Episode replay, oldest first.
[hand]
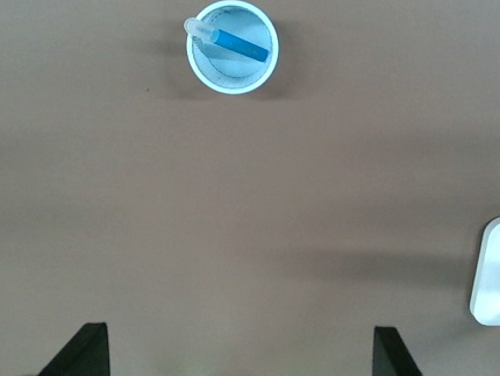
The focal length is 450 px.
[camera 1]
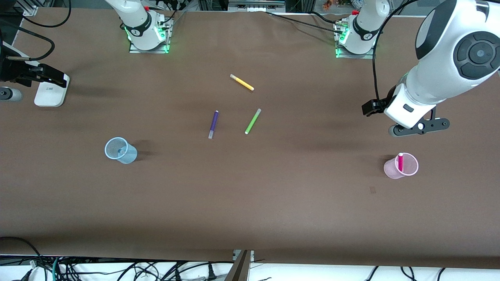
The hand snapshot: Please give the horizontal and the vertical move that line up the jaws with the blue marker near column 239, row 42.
Go 2.4 centimetres left and 16.1 centimetres up.
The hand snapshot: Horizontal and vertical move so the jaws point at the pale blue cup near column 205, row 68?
6.1 centimetres left and 13.3 centimetres up, then it's aligned.
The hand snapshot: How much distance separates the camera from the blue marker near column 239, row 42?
The depth is 47.9 centimetres.
